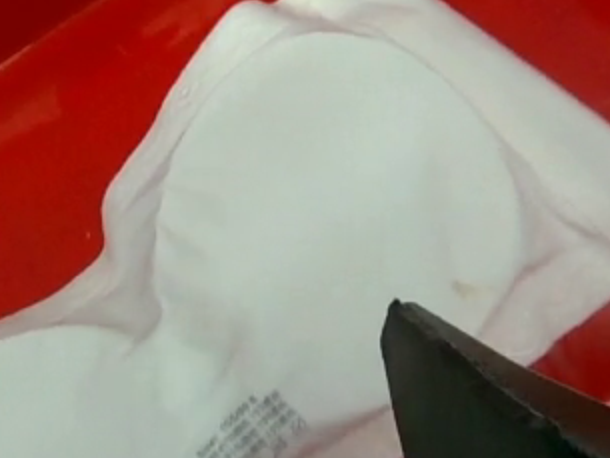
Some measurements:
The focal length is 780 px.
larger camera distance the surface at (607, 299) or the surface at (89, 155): the surface at (89, 155)
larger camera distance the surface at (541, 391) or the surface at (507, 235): the surface at (507, 235)
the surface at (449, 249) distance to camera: 9.5 inches
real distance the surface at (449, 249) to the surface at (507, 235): 0.7 inches
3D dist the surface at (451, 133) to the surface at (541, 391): 6.0 inches
